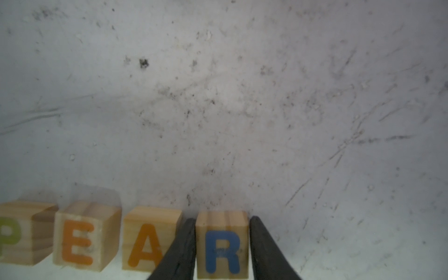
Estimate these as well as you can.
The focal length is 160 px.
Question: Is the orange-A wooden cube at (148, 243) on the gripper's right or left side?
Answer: Left

